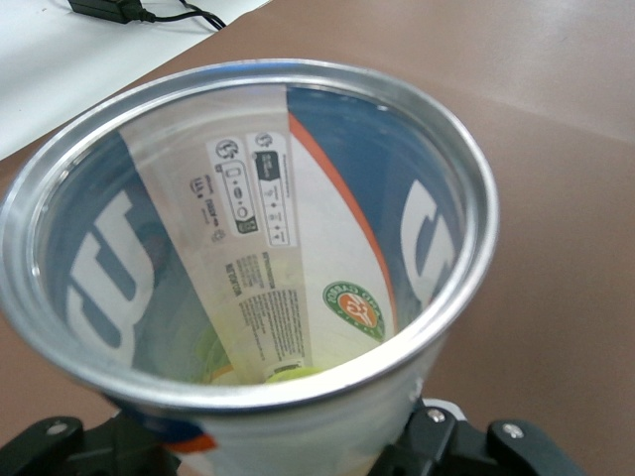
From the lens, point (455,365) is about 24 cm away.
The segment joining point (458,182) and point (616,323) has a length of 23 cm.
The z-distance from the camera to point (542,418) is 22 cm.
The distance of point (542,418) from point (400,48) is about 43 cm.
